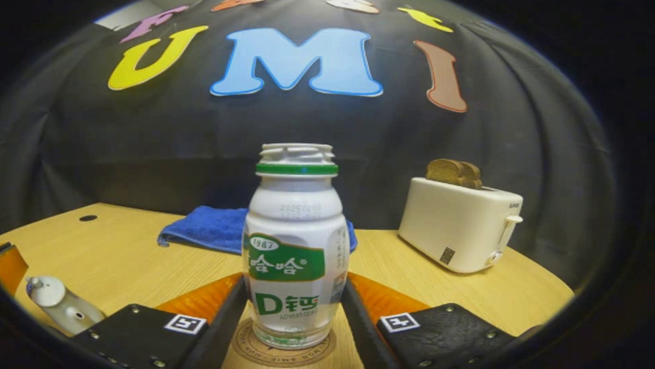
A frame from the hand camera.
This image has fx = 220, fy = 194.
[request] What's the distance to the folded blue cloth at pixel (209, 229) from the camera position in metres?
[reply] 0.334 m
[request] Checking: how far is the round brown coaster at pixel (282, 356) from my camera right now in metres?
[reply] 0.107 m
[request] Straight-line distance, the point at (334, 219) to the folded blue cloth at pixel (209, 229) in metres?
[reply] 0.319 m
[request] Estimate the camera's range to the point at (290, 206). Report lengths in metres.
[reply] 0.096 m
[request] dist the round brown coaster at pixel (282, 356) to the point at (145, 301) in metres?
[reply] 0.176 m
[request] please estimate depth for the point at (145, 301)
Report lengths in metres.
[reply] 0.140 m
